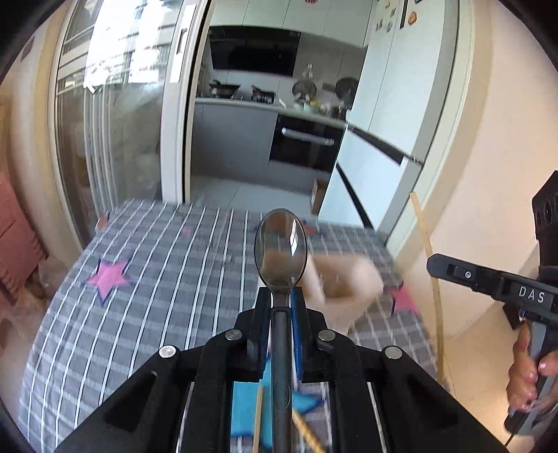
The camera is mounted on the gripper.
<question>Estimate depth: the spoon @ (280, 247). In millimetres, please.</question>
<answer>That's 123 millimetres.</answer>
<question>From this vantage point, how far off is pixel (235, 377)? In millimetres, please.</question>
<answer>About 66 millimetres from the camera.</answer>
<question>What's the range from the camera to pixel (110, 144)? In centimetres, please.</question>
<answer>Looks like 48.2 centimetres.</answer>
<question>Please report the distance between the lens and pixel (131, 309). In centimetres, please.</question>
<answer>27.5 centimetres or so.</answer>
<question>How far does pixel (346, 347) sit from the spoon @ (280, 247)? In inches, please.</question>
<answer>2.7 inches or so.</answer>
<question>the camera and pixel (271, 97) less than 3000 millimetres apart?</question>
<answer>Yes</answer>
